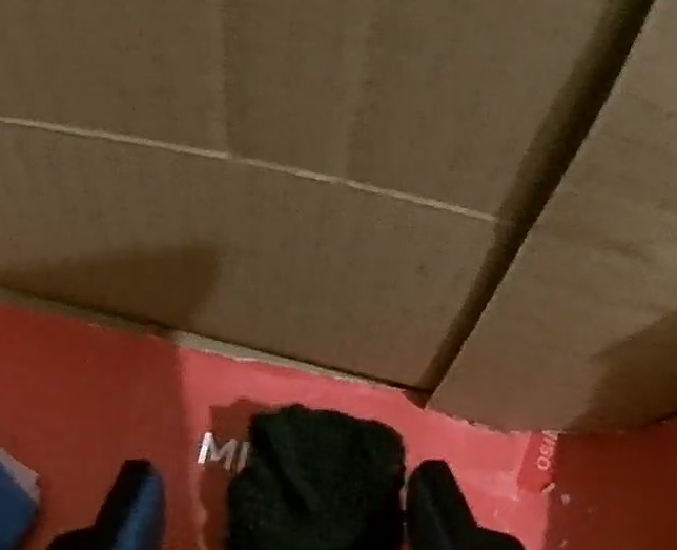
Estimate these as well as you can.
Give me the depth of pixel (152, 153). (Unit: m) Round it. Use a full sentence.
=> Pixel (152, 153) sits 0.10 meters from the camera.
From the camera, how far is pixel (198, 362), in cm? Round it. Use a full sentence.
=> Pixel (198, 362) sits 15 centimeters from the camera.
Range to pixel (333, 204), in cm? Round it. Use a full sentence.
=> Measured from the camera, pixel (333, 204) is 10 centimeters away.
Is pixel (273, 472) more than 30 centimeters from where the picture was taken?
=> no
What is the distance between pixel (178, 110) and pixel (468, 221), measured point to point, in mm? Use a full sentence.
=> The vector from pixel (178, 110) to pixel (468, 221) has a length of 47 millimeters.
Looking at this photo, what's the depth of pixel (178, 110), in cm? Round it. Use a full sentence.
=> The range from the camera to pixel (178, 110) is 9 centimeters.
